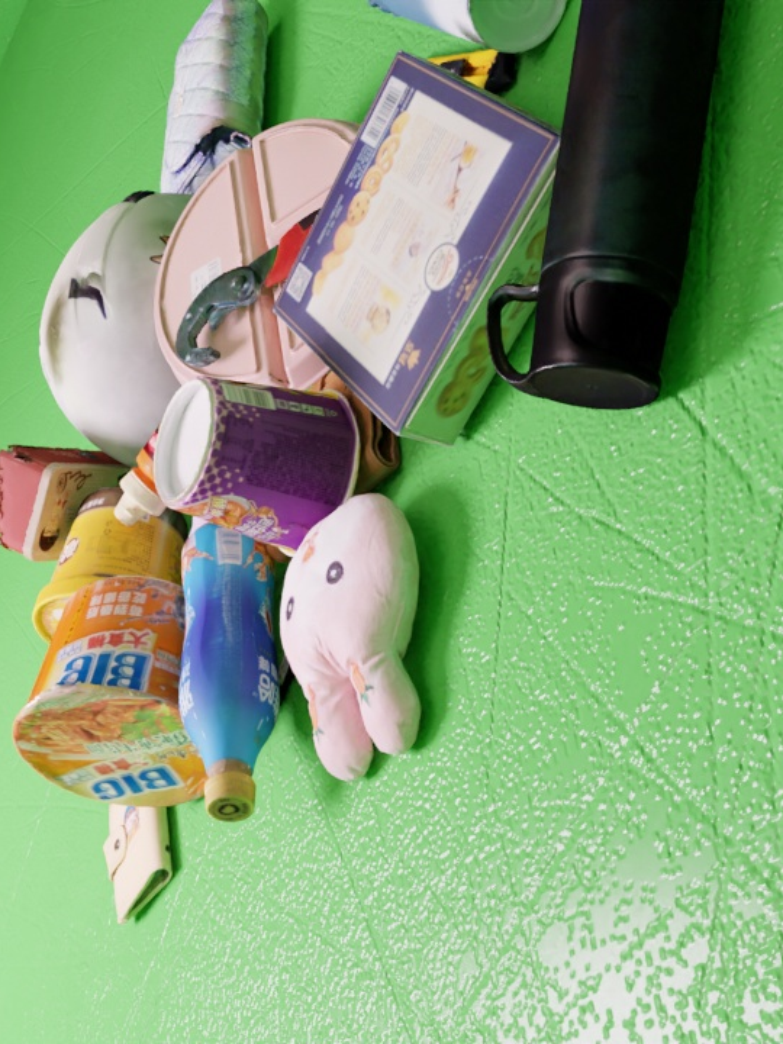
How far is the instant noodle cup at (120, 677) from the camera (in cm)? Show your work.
Opposite edges: (112, 576), (112, 804)
Physical span ≈ 16.1 cm
Span in pixels = 804 - 576 = 228 px
Focal length ≈ 1330 px
Depth = focal length · physical span / span in pixels = 1330 · 16.1 / 228 = 93.9 cm
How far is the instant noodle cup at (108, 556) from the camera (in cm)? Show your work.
Opposite edges: (34, 605), (183, 540)
Physical span ≈ 13.2 cm
Span in pixels = √((183 - 34)² + (605 - 540)²) = 163 px
Depth = focal length · physical span / span in pixels = 1330 · 13.2 / 163 = 107.7 cm
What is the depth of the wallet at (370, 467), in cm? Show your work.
Opposite edges: (268, 548), (399, 445)
Physical span ≈ 11.1 cm
Span in pixels = √((399 - 268)² + (548 - 445)²) = 167 px
Depth = focal length · physical span / span in pixels = 1330 · 11.1 / 167 = 88.4 cm
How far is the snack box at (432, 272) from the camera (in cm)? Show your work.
Opposite edges: (528, 114), (377, 418)
Physical span ≈ 19.9 cm
Span in pixels = √((528 - 377)² + (418 - 114)²) = 339 px
Depth = focal length · physical span / span in pixels = 1330 · 19.9 / 339 = 78.1 cm
